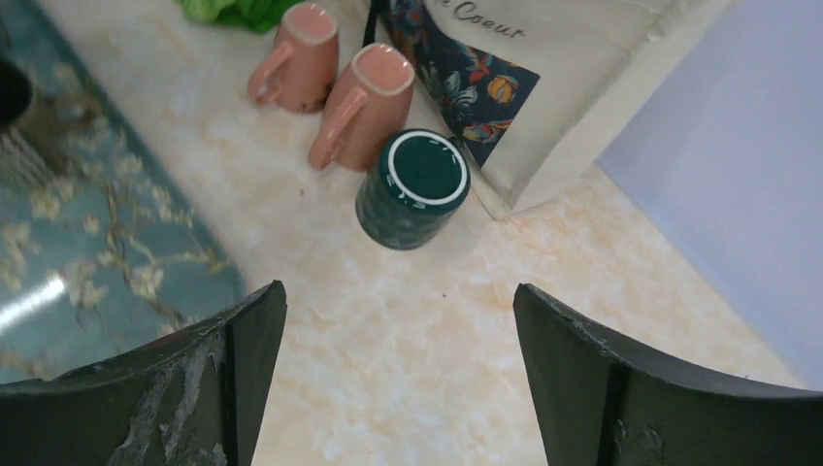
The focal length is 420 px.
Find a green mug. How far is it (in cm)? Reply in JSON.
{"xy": [412, 193], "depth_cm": 33.6}
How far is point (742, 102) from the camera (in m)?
0.42
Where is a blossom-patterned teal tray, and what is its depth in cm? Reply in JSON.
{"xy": [118, 272], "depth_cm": 31.7}
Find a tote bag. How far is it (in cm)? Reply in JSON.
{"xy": [541, 70], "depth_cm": 33.0}
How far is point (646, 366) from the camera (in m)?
0.08
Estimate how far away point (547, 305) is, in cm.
11.8
